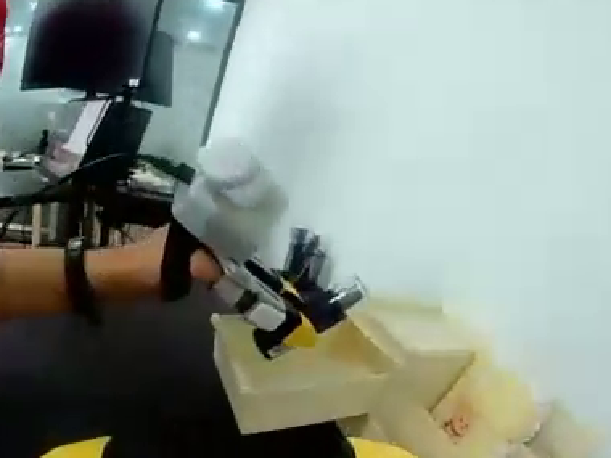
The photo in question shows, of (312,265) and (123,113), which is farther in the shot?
(123,113)

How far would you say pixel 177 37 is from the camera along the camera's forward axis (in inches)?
85.90

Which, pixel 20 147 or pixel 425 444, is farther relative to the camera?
pixel 20 147

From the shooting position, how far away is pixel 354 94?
33.43 inches

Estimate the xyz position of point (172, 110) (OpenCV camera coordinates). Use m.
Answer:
(-0.941, -0.929, 2.313)

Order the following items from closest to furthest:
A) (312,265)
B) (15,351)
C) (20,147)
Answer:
(15,351), (312,265), (20,147)

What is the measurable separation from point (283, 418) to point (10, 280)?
0.876 feet

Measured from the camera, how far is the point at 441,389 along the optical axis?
1.218ft

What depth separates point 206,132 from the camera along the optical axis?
2.431 metres

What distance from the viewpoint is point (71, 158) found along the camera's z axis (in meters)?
0.634

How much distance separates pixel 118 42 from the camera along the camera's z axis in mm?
559

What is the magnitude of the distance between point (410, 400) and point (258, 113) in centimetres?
142.2

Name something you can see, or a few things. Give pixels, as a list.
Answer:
- organizer (303, 376)

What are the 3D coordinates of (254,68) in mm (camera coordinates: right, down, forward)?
(-229, -875, 1678)

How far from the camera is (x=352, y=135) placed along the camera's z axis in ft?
2.748

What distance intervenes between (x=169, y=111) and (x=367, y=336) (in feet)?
7.969

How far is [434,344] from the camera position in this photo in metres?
0.351

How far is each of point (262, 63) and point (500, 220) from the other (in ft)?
4.851
